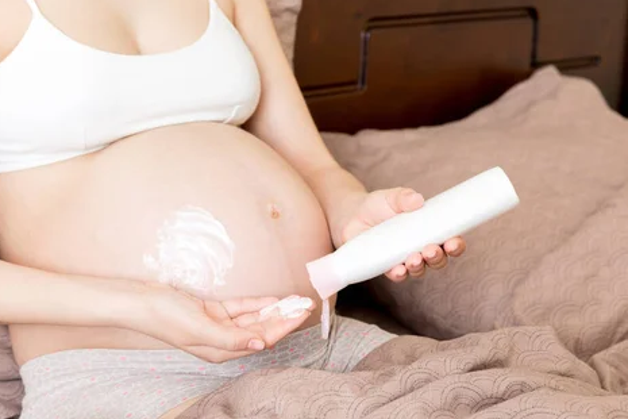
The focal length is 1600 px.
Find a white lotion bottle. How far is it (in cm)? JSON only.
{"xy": [415, 231], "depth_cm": 133.8}
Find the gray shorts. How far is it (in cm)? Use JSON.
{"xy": [166, 376], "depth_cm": 138.4}
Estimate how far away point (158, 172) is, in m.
1.43
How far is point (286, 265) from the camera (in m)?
1.44
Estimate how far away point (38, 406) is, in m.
1.40
